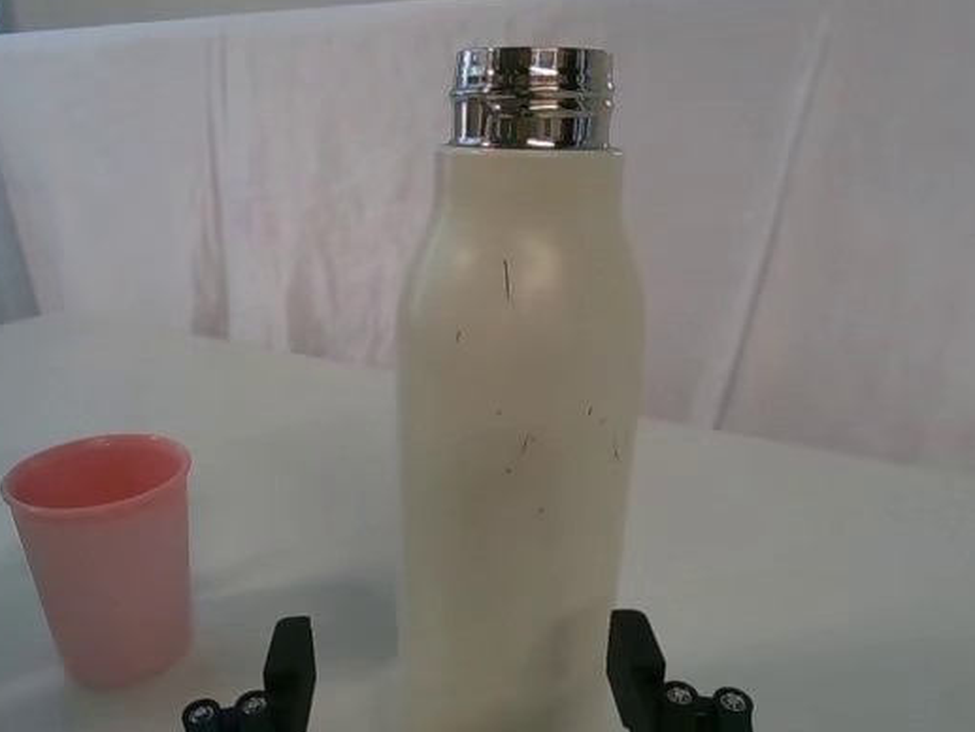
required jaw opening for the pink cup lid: 0.057 m.
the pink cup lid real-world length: 0.100 m.
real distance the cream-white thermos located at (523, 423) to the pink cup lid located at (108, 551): 0.170 m.
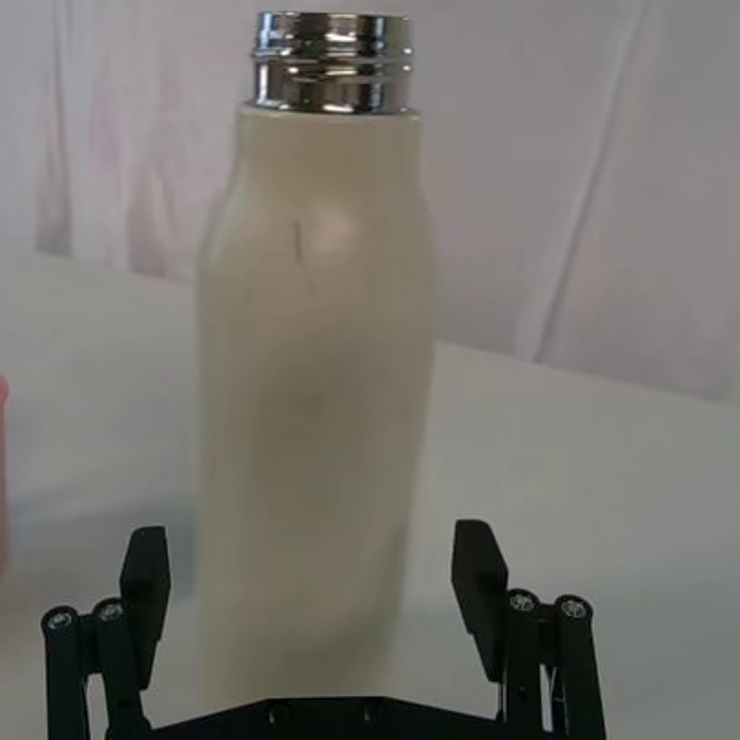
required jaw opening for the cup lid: 0.021 m.
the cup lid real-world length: 0.037 m.
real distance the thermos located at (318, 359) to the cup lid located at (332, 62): 0.069 m.
